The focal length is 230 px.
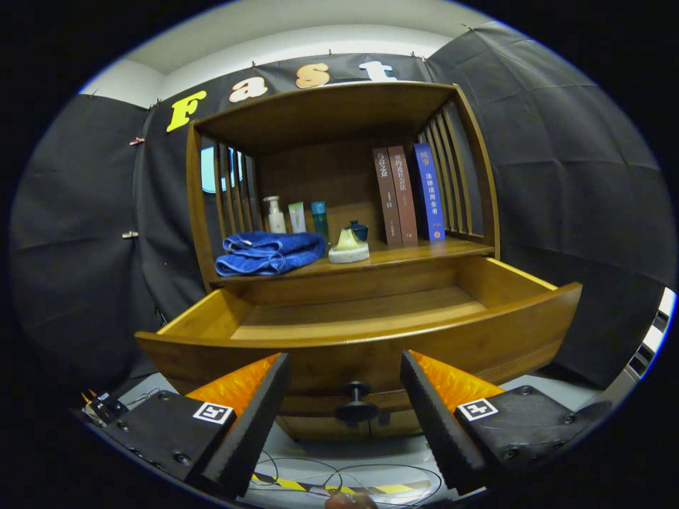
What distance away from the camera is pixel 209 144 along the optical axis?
993 mm

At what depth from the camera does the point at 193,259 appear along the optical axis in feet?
3.633

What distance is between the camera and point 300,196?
2.269ft

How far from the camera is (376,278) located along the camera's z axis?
0.482m

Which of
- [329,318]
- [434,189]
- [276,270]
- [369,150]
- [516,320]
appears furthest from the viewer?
[369,150]

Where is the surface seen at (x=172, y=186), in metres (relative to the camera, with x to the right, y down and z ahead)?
(-0.954, -0.454, 1.013)

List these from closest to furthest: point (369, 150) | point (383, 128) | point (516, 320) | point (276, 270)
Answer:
point (516, 320), point (276, 270), point (383, 128), point (369, 150)

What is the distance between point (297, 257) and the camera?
1.342ft

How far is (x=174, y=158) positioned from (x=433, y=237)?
1436 mm

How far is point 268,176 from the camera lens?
2.253 ft

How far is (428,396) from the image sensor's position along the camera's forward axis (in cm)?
7.9

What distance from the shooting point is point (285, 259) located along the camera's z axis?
383 mm

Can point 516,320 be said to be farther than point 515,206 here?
No

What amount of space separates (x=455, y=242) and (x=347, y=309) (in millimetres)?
274

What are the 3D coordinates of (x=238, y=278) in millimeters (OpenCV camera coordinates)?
(-179, 48, 382)

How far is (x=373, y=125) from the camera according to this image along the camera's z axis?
52.6cm

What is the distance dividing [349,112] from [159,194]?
1222 mm

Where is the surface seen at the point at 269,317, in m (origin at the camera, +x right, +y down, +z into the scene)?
(-0.148, 0.150, 0.458)

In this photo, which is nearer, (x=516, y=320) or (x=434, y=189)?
(x=516, y=320)

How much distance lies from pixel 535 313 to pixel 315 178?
674 mm

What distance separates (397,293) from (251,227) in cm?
42.9

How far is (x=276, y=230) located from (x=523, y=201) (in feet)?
2.868
